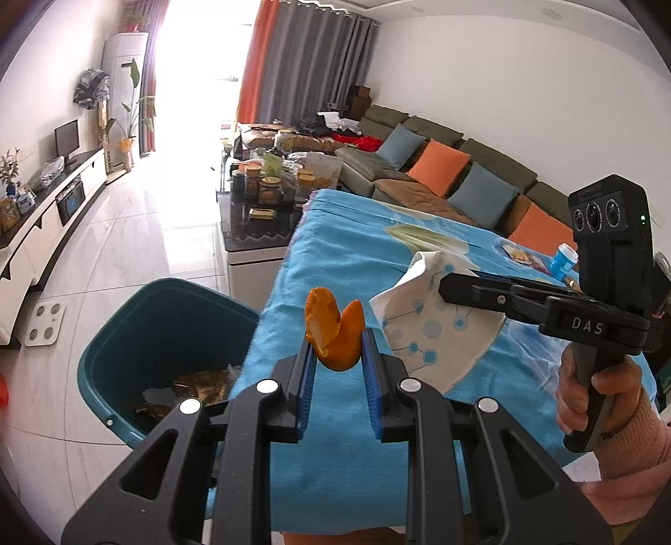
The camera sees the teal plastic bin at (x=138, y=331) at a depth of 243 mm.
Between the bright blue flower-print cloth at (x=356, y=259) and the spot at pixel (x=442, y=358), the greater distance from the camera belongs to the bright blue flower-print cloth at (x=356, y=259).
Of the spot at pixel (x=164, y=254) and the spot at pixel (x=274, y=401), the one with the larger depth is the spot at pixel (x=164, y=254).
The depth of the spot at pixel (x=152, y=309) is 260 mm.
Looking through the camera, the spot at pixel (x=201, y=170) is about 2261 mm away.
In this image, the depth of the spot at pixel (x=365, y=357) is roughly 100 mm.
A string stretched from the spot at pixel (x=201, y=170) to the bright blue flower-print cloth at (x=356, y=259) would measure 2643 mm.
